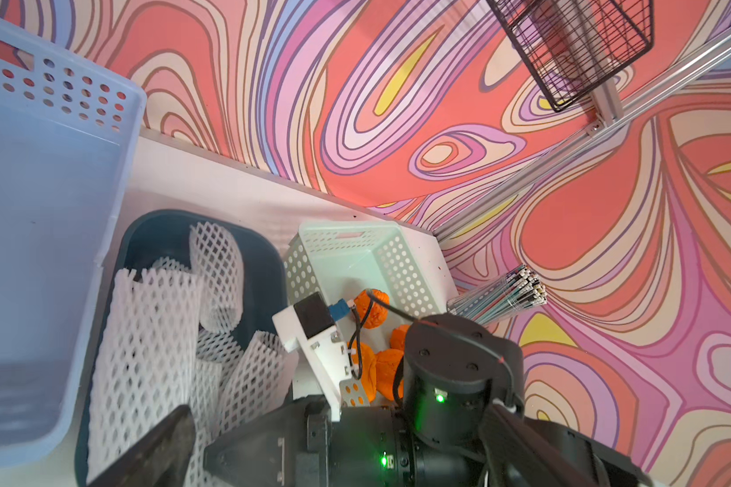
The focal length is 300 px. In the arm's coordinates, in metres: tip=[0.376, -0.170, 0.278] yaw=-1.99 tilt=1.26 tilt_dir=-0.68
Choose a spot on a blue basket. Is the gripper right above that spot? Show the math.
Blue basket: at (25, 125)
Spot straight below the gripper: (145, 482)
Offset right in the picture ≈ -0.227 m
Offset up in the picture ≈ 0.281 m
Picture right, in the arm's axes = (cos(yaw), sin(yaw)) = (cos(-1.99), sin(-1.99)) = (-0.407, -0.913)
Picture up, in the arm's axes = (-sin(yaw), cos(yaw)) = (0.913, -0.407)
Move = offset right × picture right + offset up × picture up = -0.227 × (-0.407, -0.913) + 0.281 × (0.913, -0.407) = (0.349, 0.093) m
New position = tip + move = (0.376, -0.170) + (0.349, 0.093) = (0.725, -0.077) m
Length of the move = √(0.349² + 0.093²) = 0.361 m
Lined up (within 0.02 m)? 0.361 ≥ 0.02, so no
